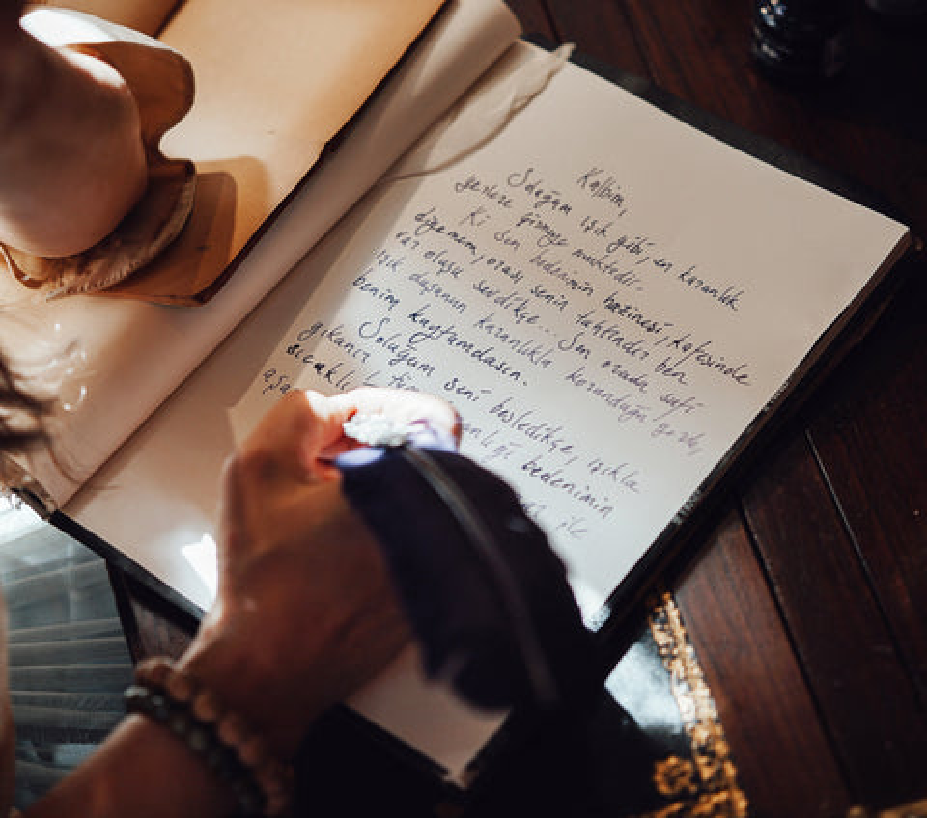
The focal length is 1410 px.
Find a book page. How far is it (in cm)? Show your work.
Position in the image: (524, 332)
Opposite edges: (101, 535), (825, 193)
Size in the image = √((825 − 101)² + (535 − 193)²) = 801 px
Real size ≈ 26.0 cm
Depth = focal length × real size ÷ size in the image = 1410 × 26.0 ÷ 801 = 45.8 cm
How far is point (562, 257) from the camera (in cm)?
47.1
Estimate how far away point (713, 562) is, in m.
0.420
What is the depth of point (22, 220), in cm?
43.1
